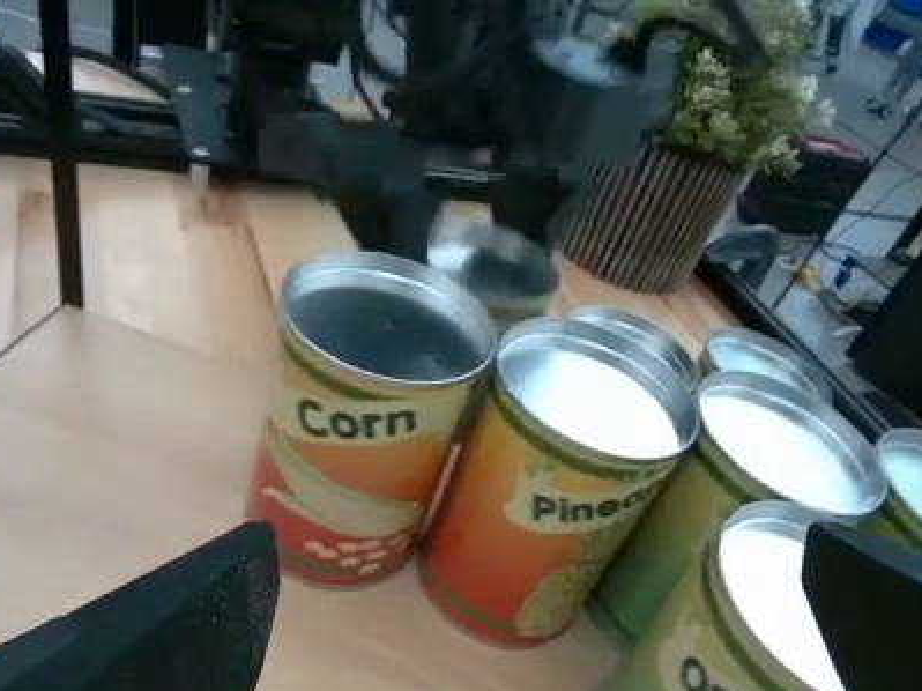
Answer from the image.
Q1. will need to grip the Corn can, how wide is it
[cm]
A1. 5.9

